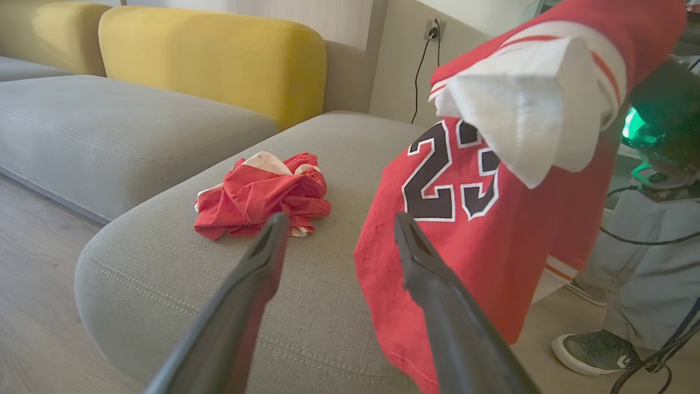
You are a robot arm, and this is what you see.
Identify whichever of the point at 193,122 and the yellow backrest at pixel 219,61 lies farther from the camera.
The yellow backrest at pixel 219,61 is the more distant one.
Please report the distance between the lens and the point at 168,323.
Estimated at 31.8cm.
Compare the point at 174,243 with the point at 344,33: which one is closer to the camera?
That's the point at 174,243.
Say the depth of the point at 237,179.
That's 39.2cm.
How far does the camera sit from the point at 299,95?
It's roughly 104.8cm from the lens.
